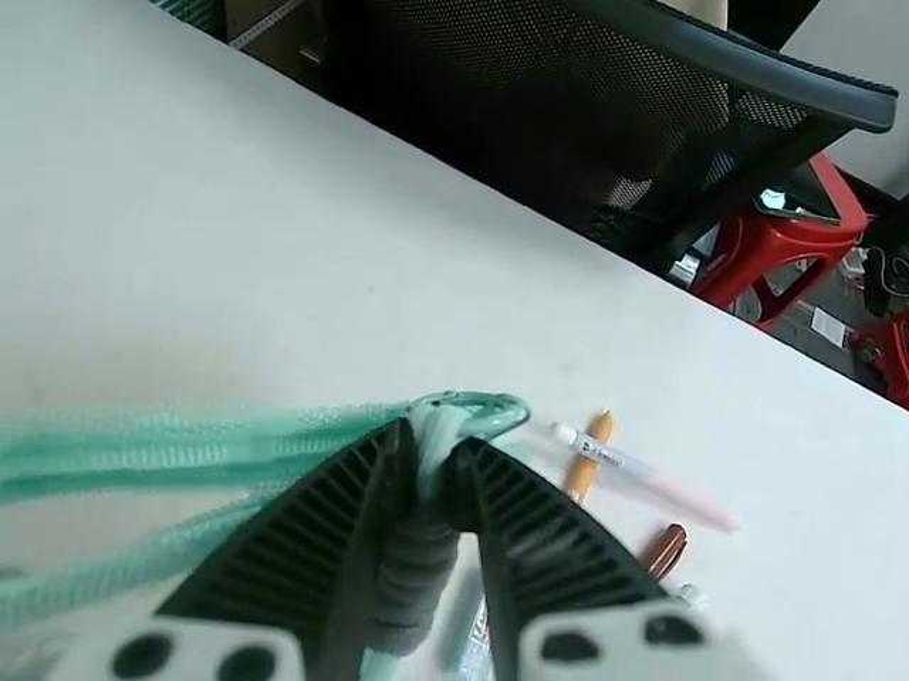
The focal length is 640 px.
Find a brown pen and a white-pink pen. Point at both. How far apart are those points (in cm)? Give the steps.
Brown pen: pixel (661, 556), depth ≈ 37.3 cm
White-pink pen: pixel (642, 474), depth ≈ 41.0 cm
Gap across the image ≈ 4.0 cm
Depth gap = 41.0 - 37.3 = 3.7 cm
Distance = √(gap across the image² + depth gap²) = √(4.0² + 3.7²) = 5.4 cm
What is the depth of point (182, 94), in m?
0.430
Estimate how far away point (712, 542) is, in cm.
40.3
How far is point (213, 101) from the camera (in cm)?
43.7
